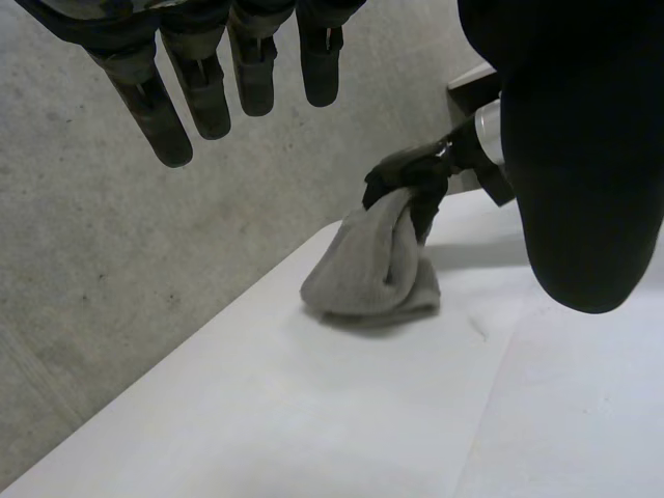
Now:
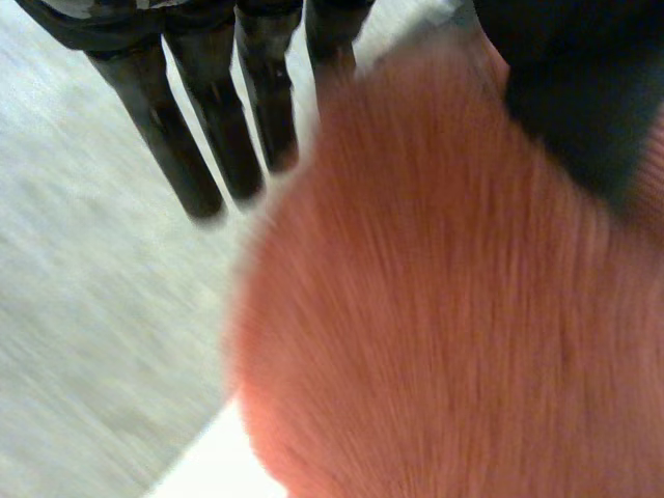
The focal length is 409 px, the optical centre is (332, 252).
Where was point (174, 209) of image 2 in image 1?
[141, 144]
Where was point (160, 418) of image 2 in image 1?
[91, 354]
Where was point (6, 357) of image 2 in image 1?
out of view
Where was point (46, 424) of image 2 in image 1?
out of view
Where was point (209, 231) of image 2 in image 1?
[171, 176]
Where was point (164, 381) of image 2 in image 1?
[101, 317]
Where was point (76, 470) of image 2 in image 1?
out of view
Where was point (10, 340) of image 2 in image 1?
out of view
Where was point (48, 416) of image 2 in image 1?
out of view
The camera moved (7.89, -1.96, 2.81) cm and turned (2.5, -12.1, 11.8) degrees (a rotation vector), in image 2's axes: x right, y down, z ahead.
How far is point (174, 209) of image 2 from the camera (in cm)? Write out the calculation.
Same point in image 1: (141, 144)
Lens distortion: small
Corrected for the turn = (141, 144) rotated by (-2.5, 12.1, -11.8) degrees = (224, 199)
Parallax in x = 224 - 174 = 50 px
Pixels from centre = 224 - 332 = -108 px
Depth = (focal length * move right - pixels from centre * move ahead) / parallax = (409 * 7.89 - (-108) * 2.81) / 50 = (3227.01 - (-303.48)) / 50 = 3530.49 / 50 = 70.6 cm
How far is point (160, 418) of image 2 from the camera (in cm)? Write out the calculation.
Same point in image 1: (91, 354)
Lens distortion: small
Corrected for the turn = (91, 354) rotated by (-2.5, 12.1, -11.8) degrees = (218, 399)
Parallax in x = 218 - 160 = 58 px
Pixels from centre = 218 - 332 = -114 px
Depth = (focal length * move right - pixels from centre * move ahead) / parallax = (409 * 7.89 - (-114) * 2.81) / 58 = (3227.01 - (-320.34)) / 58 = 3547.35 / 58 = 61.2 cm
